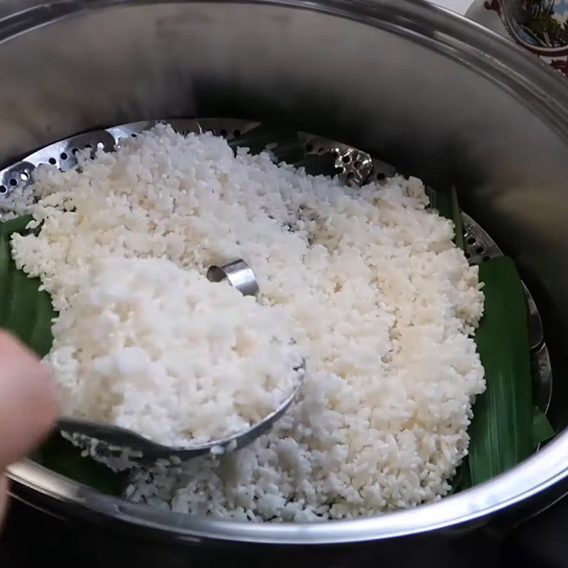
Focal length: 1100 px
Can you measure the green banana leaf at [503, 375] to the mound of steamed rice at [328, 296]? They're about 0.080 m apart.
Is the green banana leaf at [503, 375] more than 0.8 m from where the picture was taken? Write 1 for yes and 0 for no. 0
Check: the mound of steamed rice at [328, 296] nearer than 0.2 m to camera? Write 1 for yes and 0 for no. 0
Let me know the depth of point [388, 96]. It's roughly 0.513 m from the lens.
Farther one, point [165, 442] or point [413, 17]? Point [413, 17], it's more distant.
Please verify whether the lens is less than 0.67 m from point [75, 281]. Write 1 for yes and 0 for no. 1
